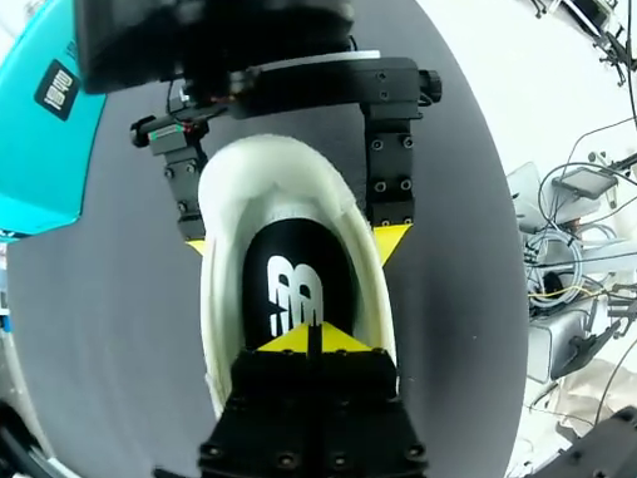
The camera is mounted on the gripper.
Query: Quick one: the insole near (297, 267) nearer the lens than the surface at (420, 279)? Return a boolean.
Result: True
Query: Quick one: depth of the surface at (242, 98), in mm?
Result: 87 millimetres.
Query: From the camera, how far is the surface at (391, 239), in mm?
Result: 129 millimetres.
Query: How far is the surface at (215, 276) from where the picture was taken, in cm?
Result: 9.9 centimetres.
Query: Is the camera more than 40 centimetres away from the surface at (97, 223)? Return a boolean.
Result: False
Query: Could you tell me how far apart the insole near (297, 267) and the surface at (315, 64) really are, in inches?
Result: 3.7 inches.
